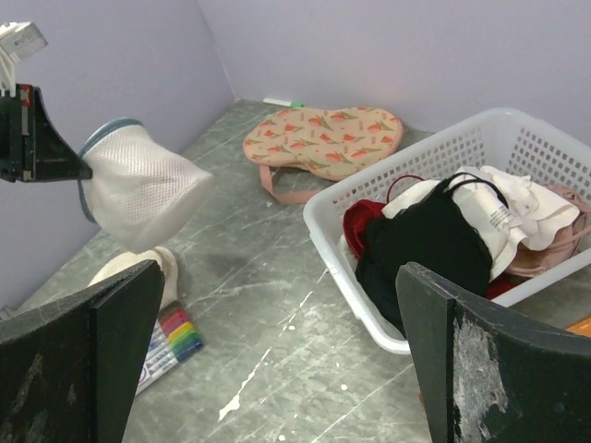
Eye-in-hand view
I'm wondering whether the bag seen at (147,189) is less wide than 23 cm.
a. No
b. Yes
b
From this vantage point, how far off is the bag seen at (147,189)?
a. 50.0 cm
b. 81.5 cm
a
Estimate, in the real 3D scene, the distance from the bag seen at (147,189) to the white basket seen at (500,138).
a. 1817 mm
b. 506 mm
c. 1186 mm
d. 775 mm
b
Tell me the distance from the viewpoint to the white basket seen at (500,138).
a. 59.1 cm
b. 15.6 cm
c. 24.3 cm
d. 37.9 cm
a
